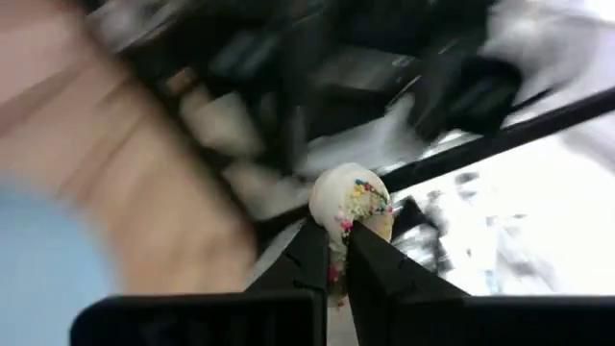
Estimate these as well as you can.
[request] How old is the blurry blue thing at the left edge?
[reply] Can't tell from the photo.
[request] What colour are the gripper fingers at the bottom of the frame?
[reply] Black.
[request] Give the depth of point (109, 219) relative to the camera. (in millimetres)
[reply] About 281 millimeters
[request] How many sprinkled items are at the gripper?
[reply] There is one sprinkled item at the gripper.
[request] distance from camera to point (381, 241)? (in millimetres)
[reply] About 84 millimeters
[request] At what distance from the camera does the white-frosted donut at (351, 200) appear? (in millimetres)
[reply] About 100 millimeters
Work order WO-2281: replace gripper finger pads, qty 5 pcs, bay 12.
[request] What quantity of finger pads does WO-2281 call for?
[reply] WO-2281 calls for 5 pcs.
